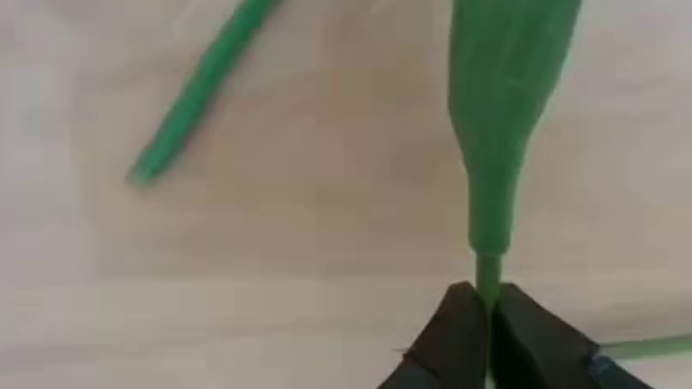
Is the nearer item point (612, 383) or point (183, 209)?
point (612, 383)

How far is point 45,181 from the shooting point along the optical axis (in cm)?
12.7

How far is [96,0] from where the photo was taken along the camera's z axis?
0.12 meters

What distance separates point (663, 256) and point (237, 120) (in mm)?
111

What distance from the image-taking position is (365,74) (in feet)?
0.40

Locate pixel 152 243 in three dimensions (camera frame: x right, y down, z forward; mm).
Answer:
(-43, 11, 132)

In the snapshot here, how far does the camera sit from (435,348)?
0.239 feet

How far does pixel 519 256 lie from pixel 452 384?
0.08m

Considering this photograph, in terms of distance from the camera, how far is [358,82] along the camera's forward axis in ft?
0.40

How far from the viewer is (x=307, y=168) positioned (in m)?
0.13

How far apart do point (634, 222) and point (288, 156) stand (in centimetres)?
8.7

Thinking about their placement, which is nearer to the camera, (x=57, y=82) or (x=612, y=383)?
(x=612, y=383)

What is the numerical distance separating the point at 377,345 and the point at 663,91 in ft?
0.31

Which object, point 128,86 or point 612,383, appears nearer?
point 612,383

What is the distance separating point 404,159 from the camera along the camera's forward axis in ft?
0.41

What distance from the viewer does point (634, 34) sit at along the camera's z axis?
0.12 m

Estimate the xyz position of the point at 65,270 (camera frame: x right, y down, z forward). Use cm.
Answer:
(-6.2, 1.7, 13.4)

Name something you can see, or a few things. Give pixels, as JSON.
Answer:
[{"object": "thin green stem", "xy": [488, 253]}]
